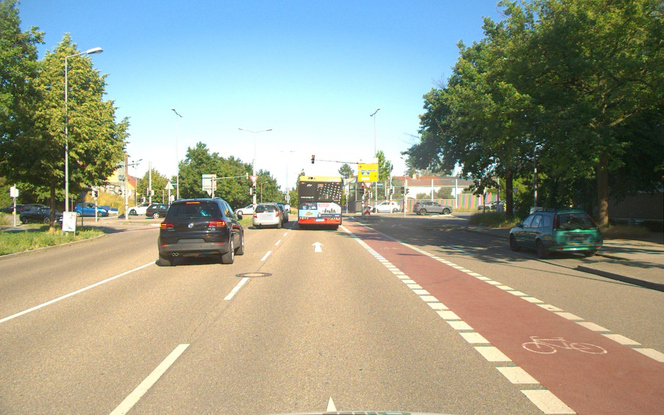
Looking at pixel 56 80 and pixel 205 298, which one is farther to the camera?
pixel 56 80

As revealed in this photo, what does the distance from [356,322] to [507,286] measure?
4752 mm

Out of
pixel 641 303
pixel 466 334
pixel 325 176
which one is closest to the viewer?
pixel 466 334

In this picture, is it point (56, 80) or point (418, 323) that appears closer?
point (418, 323)

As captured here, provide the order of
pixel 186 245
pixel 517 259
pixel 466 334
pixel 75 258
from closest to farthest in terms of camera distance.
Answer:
1. pixel 466 334
2. pixel 186 245
3. pixel 517 259
4. pixel 75 258

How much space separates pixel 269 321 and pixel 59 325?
2824 millimetres

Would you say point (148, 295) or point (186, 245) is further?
point (186, 245)

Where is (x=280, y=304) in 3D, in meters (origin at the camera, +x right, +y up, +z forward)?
(-0.88, -1.48, 8.65)

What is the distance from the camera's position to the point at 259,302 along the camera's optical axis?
8.82 meters

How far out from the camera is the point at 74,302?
9.20 metres

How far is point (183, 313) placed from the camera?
7.98m

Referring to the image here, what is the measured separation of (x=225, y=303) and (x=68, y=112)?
22.3m

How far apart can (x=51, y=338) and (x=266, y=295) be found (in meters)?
3.63

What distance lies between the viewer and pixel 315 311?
8113mm

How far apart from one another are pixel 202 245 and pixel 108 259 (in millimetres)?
5367

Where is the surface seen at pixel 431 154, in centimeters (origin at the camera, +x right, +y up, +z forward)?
(611, 307, 3638)

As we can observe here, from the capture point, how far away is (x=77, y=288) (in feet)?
35.3

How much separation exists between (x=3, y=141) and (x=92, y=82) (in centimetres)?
573

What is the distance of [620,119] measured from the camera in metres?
24.5

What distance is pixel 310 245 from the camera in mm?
21112

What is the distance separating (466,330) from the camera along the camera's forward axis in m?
6.97

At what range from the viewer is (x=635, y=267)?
13.5 m

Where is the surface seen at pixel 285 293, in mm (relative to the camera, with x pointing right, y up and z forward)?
(-910, -1483, 9746)
